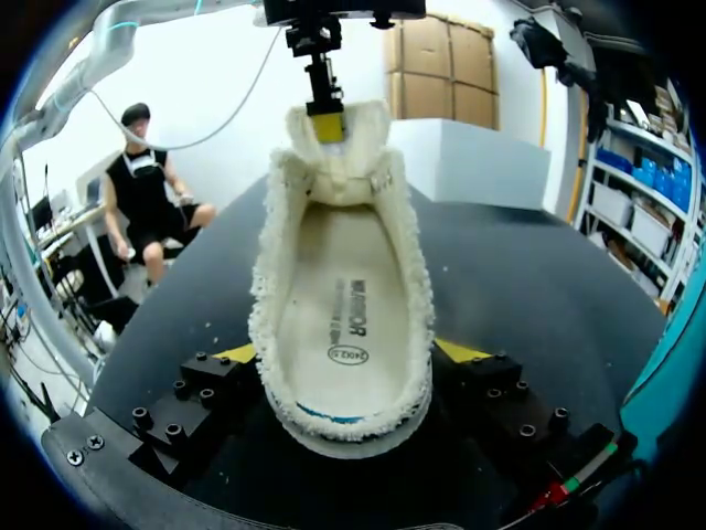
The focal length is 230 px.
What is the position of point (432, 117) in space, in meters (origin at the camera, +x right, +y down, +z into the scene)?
(0.498, -0.897, 1.197)

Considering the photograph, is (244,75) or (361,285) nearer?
(361,285)

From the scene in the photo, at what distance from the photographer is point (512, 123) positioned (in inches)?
45.53

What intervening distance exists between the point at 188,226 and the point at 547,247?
147.6 cm

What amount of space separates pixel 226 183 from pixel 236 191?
0.101 metres

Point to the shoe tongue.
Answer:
(332, 155)

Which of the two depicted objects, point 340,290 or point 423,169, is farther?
point 423,169

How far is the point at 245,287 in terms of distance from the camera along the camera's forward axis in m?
0.177

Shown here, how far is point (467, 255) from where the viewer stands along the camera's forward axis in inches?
8.78

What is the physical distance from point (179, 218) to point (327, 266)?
1325 mm

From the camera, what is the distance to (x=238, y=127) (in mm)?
1265

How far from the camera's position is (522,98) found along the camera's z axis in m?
1.006

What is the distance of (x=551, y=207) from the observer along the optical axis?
128.7 centimetres

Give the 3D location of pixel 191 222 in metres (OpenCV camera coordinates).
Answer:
(-0.912, -0.222, 1.082)

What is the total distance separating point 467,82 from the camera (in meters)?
1.073

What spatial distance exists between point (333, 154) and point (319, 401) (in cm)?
16.6

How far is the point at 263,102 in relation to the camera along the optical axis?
3.909 ft

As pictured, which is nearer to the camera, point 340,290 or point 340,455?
point 340,455
